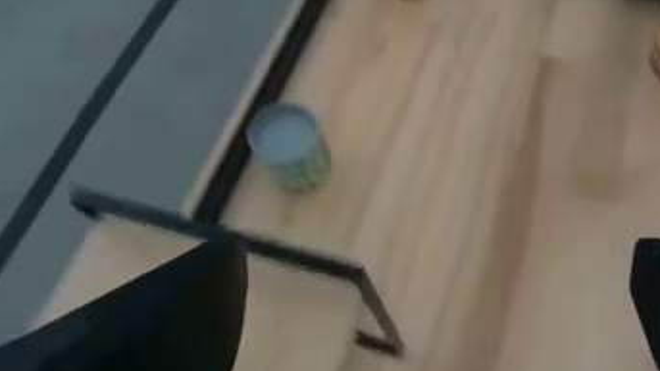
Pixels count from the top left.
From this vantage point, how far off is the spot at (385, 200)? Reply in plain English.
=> About 558 mm.
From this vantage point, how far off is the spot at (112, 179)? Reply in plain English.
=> About 1761 mm.
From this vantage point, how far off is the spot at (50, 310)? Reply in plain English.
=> About 404 mm.
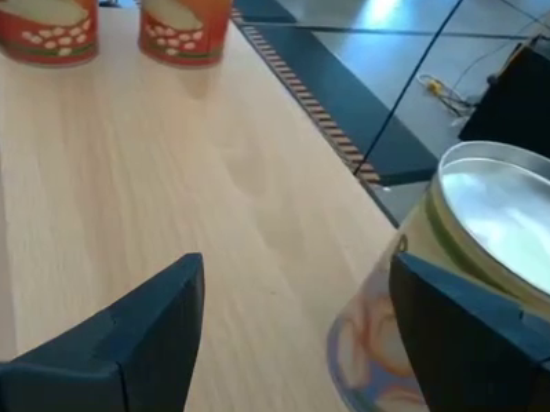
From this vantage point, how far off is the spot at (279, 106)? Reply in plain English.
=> About 321 mm.
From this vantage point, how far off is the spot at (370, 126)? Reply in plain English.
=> About 2064 mm.
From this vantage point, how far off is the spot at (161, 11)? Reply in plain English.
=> About 297 mm.
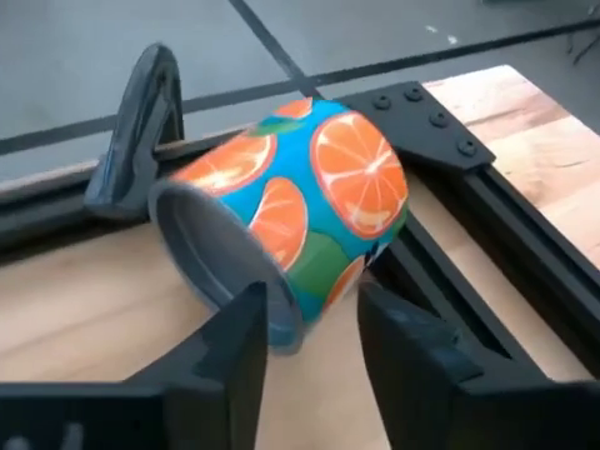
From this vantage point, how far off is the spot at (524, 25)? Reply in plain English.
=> About 2373 mm.
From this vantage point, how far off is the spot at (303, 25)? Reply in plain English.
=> About 2003 mm.
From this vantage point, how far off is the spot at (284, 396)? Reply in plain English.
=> About 142 mm.
